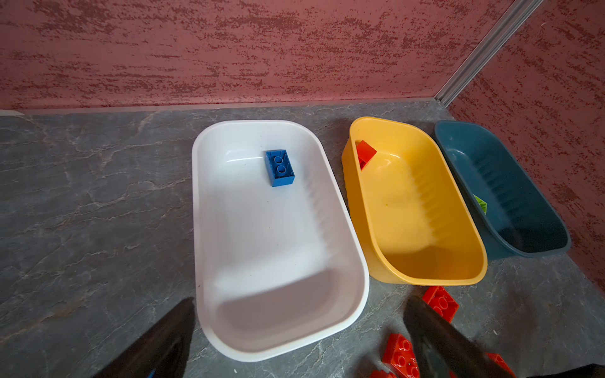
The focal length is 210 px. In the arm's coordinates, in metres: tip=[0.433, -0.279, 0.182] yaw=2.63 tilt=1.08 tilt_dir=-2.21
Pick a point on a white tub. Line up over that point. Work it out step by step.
White tub: at (282, 280)
Spot straight below the gripper: (262, 330)
Error right in the picture ≈ 0.019 m
Error up in the picture ≈ 0.047 m
Picture right, in the arm's axes = (cos(yaw), sin(yaw)) = (cos(2.63), sin(2.63)) = (-0.872, 0.490)
Picture up, in the arm's axes = (-sin(yaw), cos(yaw)) = (-0.490, -0.872)
Move = error right × picture right + error up × picture up = 0.019 × (-0.872, 0.490) + 0.047 × (-0.490, -0.872) = (-0.040, -0.032) m
Target = tip + move = (0.433, -0.279) + (-0.040, -0.032) = (0.393, -0.311) m
Length of the move = √((-0.040)² + (-0.032)²) = 0.051 m
Lined up already (within 0.02 m)? 0.051 ≥ 0.02, so no
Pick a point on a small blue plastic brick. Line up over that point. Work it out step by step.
Small blue plastic brick: at (280, 171)
Spot straight below the gripper: (262, 330)
Error right in the picture ≈ 0.008 m
Error up in the picture ≈ 0.188 m
Picture right, in the arm's axes = (cos(yaw), sin(yaw)) = (cos(2.63), sin(2.63)) = (-0.872, 0.490)
Picture up, in the arm's axes = (-sin(yaw), cos(yaw)) = (-0.490, -0.872)
Move = error right × picture right + error up × picture up = 0.008 × (-0.872, 0.490) + 0.188 × (-0.490, -0.872) = (-0.099, -0.160) m
Target = tip + move = (0.433, -0.279) + (-0.099, -0.160) = (0.334, -0.439) m
Length of the move = √((-0.099)² + (-0.160)²) = 0.188 m
Lined up already (within 0.02 m)? 0.188 ≥ 0.02, so no
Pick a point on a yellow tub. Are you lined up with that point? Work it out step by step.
Yellow tub: at (421, 242)
Spot straight below the gripper: (262, 330)
Error right in the picture ≈ 0.236 m
Error up in the picture ≈ 0.109 m
Picture right, in the arm's axes = (cos(yaw), sin(yaw)) = (cos(2.63), sin(2.63)) = (-0.872, 0.490)
Picture up, in the arm's axes = (-sin(yaw), cos(yaw)) = (-0.490, -0.872)
Move = error right × picture right + error up × picture up = 0.236 × (-0.872, 0.490) + 0.109 × (-0.490, -0.872) = (-0.259, 0.021) m
Target = tip + move = (0.433, -0.279) + (-0.259, 0.021) = (0.174, -0.258) m
Length of the move = √((-0.259)² + 0.021²) = 0.260 m
Lined up (within 0.02 m)? 0.260 ≥ 0.02, so no
